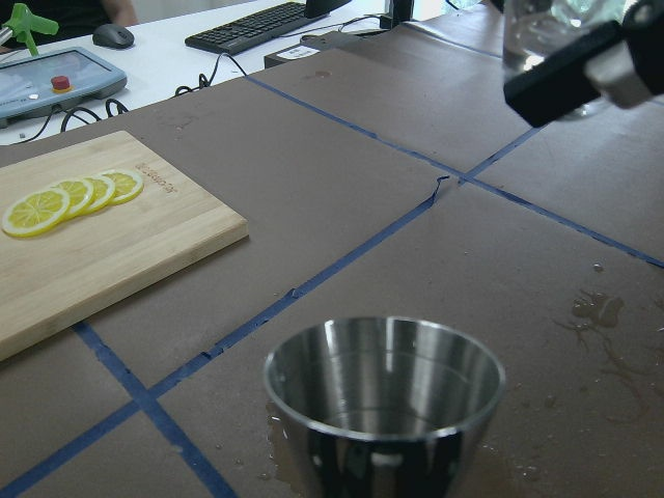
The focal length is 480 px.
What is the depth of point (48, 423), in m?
0.297
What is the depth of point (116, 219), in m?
0.430
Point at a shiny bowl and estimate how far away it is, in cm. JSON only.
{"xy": [384, 395], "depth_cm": 16.0}
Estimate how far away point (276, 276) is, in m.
0.406
